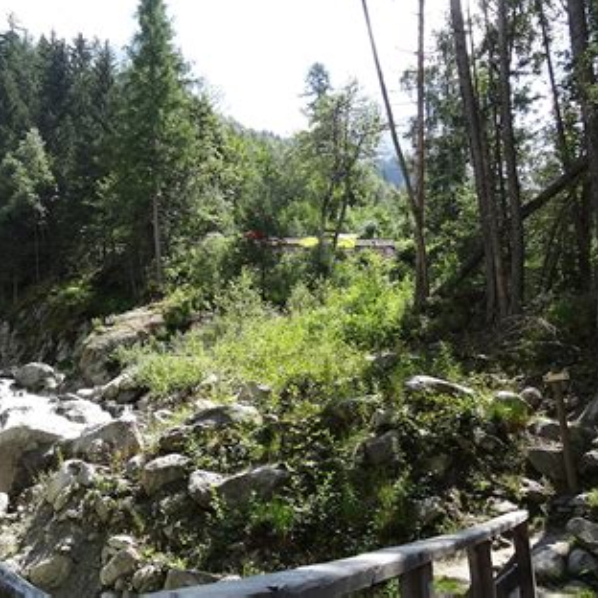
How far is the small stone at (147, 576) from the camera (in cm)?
591.8
